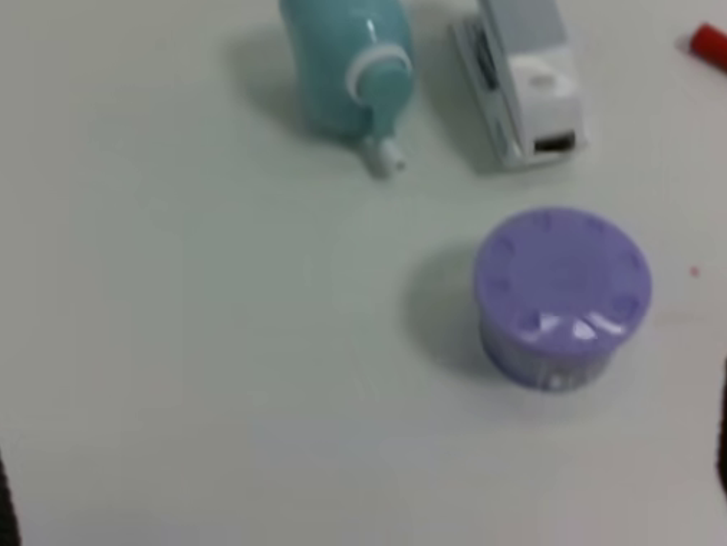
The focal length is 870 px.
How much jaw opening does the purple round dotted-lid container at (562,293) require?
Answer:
The width of the purple round dotted-lid container at (562,293) is 7.2 centimetres.
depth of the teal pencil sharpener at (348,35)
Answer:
The teal pencil sharpener at (348,35) sits 43.6 centimetres from the camera.
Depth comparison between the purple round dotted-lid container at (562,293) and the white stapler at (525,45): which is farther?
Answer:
Seen from the camera, of the purple round dotted-lid container at (562,293) and the white stapler at (525,45) the further one is the white stapler.
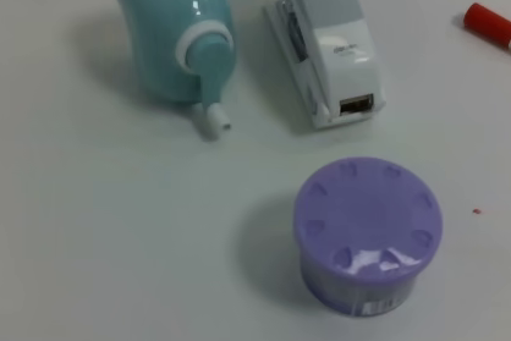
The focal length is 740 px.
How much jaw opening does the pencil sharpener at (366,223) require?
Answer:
The width of the pencil sharpener at (366,223) is 6.9 centimetres.
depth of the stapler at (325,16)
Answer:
The stapler at (325,16) sits 44.2 centimetres from the camera.
